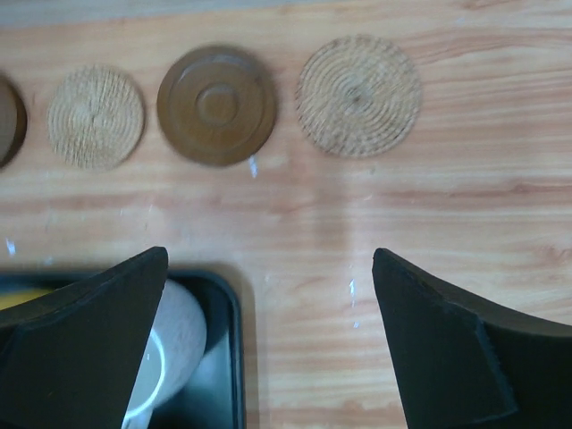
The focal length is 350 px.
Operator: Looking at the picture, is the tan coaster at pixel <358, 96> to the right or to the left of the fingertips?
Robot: right
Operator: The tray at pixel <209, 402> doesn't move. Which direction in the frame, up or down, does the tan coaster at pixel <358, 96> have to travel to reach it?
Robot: down
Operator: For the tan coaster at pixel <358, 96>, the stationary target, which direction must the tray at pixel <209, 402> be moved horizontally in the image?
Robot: right
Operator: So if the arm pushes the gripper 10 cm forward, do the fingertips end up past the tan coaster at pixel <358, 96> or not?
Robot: nope
